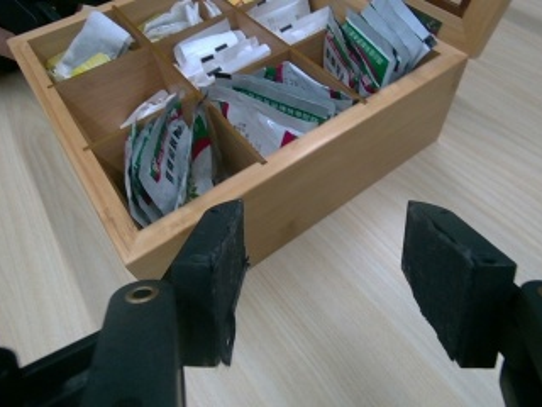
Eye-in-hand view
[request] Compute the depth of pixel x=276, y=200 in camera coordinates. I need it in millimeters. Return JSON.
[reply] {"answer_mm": 202}
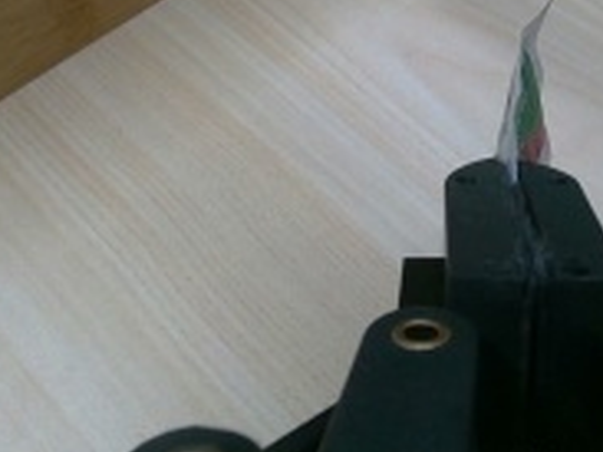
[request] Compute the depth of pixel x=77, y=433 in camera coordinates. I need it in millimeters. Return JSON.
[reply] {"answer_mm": 182}
